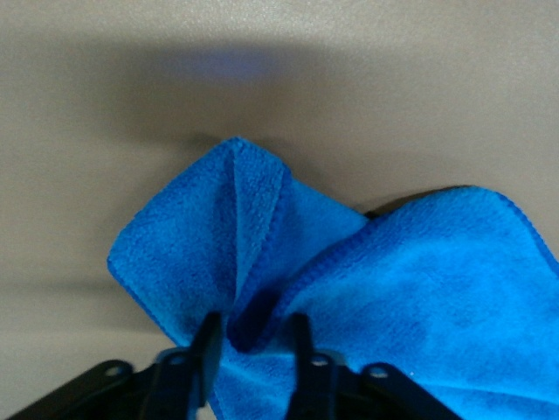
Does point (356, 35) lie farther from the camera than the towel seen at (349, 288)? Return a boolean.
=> False
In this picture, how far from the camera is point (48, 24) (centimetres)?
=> About 10.7 cm
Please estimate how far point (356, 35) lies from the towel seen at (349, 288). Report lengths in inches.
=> About 3.9 in
